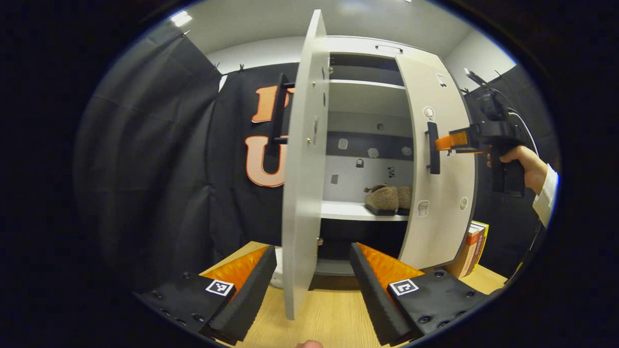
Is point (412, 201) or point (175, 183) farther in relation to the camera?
point (175, 183)

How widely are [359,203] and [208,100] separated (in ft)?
3.702

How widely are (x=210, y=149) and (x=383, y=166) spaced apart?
97.3 centimetres

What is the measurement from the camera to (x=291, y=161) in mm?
174

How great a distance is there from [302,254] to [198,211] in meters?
0.864

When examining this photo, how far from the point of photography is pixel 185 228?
0.678m

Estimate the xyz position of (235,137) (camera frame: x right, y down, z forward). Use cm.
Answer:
(-48.6, -27.4, 96.7)

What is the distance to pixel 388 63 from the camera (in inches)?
17.42

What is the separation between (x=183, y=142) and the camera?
68.1cm

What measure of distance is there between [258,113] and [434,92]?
949mm

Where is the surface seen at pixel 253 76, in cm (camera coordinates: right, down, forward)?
(-42.1, -82.3, 95.3)

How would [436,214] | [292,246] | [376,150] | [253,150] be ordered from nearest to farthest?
[292,246] < [436,214] < [376,150] < [253,150]

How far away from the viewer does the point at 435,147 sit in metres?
0.297

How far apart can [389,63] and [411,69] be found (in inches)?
6.69

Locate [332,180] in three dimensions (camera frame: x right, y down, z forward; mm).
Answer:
(94, 33, 674)

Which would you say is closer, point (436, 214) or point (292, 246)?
point (292, 246)

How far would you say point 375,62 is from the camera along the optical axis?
45.5cm

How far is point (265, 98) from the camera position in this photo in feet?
3.060

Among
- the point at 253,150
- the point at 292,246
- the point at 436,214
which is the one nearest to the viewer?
the point at 292,246

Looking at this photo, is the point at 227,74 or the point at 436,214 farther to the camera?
the point at 227,74

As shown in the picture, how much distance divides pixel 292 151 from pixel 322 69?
26.8 centimetres

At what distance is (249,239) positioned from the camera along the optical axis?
3.281 ft

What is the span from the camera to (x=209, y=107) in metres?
0.844
